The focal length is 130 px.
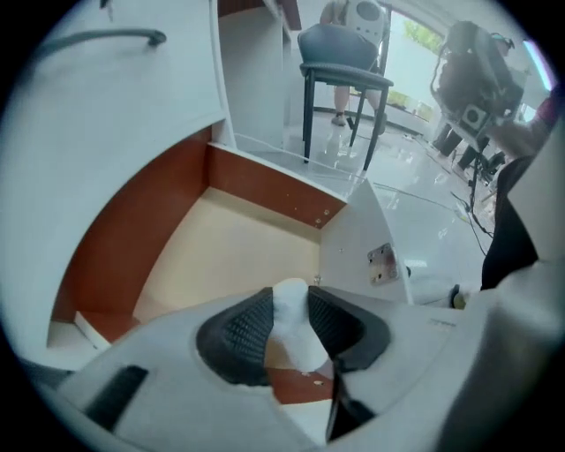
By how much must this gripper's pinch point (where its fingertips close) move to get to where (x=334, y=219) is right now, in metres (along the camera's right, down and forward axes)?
(0.094, -0.067, 0.159)

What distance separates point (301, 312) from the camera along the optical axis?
10.1 cm

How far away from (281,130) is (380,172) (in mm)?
557

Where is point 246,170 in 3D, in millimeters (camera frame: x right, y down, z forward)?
(-70, -101, 228)

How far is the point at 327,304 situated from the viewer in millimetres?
83

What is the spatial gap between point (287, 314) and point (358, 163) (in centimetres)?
77.6

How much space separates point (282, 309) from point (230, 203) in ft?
0.765

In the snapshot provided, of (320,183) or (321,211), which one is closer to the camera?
(321,211)

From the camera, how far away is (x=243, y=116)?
1.749 ft

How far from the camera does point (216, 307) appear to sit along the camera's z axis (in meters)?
0.068

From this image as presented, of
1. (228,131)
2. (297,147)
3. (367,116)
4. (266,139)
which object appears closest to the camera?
(228,131)

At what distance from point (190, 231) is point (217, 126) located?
0.190 meters

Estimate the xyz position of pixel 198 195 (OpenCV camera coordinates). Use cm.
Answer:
(-17.8, -6.2, 24.1)

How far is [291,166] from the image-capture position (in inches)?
23.69

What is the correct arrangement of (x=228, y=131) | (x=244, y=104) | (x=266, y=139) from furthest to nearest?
(x=266, y=139) > (x=244, y=104) > (x=228, y=131)

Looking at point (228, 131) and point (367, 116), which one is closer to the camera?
point (228, 131)

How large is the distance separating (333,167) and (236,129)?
536mm

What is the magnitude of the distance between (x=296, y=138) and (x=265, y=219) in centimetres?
82.8

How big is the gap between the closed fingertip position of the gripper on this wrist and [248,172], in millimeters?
207

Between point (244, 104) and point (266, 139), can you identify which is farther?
point (266, 139)

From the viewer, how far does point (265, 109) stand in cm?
50.6

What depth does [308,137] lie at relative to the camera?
53.7cm

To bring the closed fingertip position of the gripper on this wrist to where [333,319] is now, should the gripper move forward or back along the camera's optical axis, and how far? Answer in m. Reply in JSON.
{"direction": "back", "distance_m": 0.037}

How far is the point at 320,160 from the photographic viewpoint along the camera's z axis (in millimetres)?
640

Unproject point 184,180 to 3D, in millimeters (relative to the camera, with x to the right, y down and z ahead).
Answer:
(-167, -75, 184)

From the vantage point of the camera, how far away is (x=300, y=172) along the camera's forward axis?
57.1 centimetres

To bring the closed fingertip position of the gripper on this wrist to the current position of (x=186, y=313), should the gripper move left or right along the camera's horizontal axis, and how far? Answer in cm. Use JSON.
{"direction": "left", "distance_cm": 6.5}
